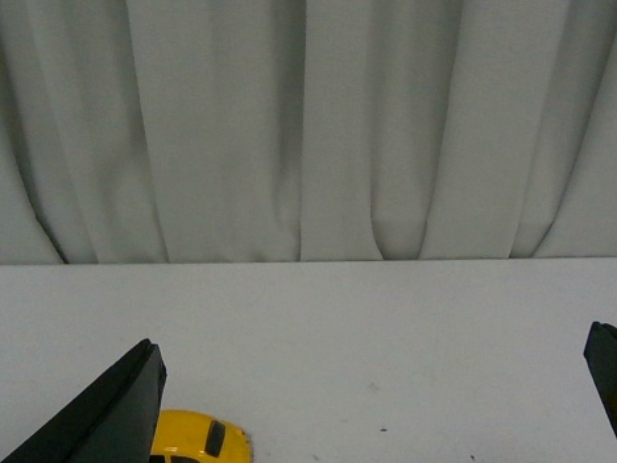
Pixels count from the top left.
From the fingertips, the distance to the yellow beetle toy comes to 11.0 inches.
